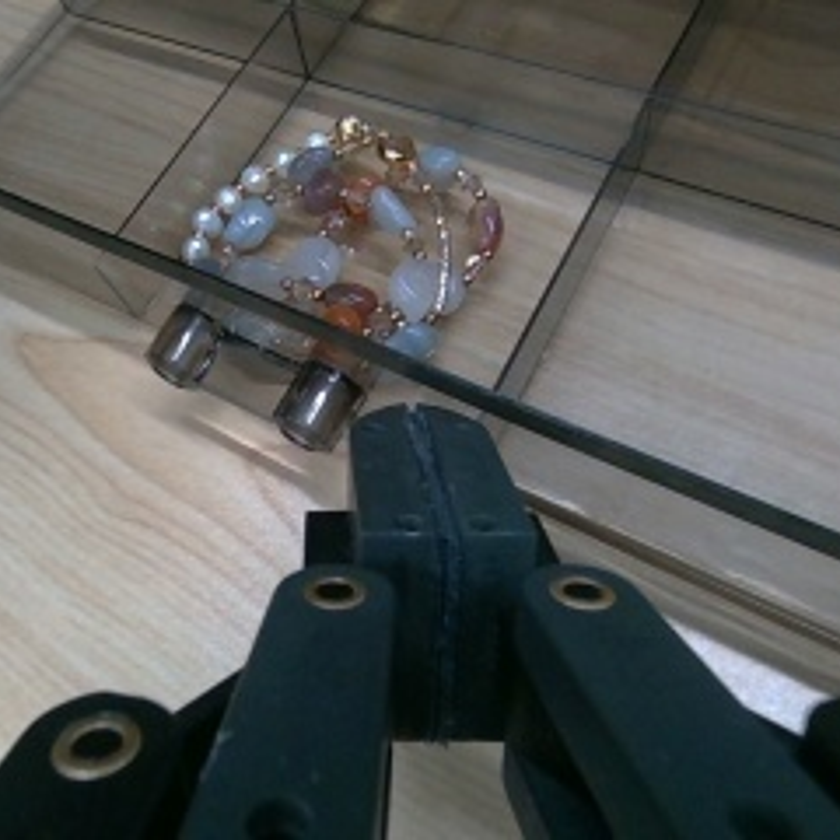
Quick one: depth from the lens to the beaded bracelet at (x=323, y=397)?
0.124 meters.

